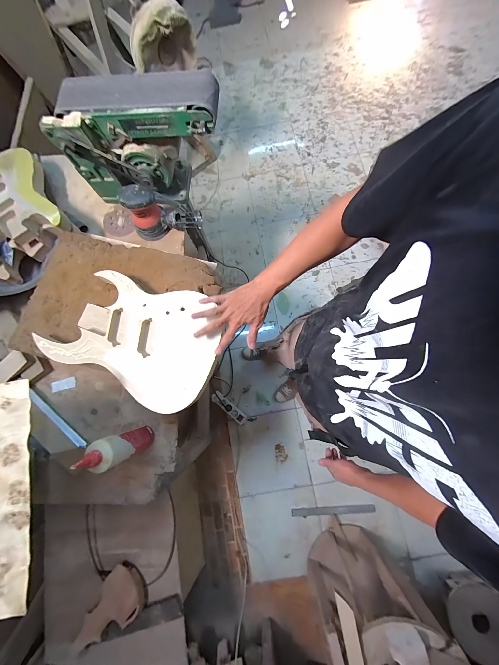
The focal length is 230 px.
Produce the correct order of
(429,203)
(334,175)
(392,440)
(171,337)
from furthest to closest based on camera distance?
(334,175) → (171,337) → (392,440) → (429,203)

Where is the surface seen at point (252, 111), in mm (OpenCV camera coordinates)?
(22, -1607, 1703)

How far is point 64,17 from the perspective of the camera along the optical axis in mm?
1078

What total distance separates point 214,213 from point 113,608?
1.979 m

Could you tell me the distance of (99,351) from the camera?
1.842 ft

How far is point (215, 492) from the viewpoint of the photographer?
49.63 inches

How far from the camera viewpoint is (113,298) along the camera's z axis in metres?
0.642

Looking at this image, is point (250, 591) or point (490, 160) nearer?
point (490, 160)

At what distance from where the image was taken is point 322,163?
163.7 cm

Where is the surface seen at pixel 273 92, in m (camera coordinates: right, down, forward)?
(0.182, -1.801, 1.761)

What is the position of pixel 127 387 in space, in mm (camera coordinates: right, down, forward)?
(-285, 127, 546)

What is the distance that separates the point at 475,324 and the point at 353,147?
2.078m

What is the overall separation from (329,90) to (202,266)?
6.960 ft

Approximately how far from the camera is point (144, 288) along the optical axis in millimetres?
643

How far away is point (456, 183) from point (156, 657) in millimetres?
1558

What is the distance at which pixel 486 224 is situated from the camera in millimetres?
161

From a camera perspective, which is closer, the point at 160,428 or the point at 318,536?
the point at 160,428

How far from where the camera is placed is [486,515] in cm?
18.4

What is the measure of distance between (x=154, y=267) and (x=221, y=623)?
1.634 m

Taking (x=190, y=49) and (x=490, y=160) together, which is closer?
(x=490, y=160)

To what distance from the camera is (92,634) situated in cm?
87.6

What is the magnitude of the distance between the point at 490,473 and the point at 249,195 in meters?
1.768

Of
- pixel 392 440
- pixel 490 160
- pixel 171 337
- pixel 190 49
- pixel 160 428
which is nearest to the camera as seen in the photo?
pixel 490 160
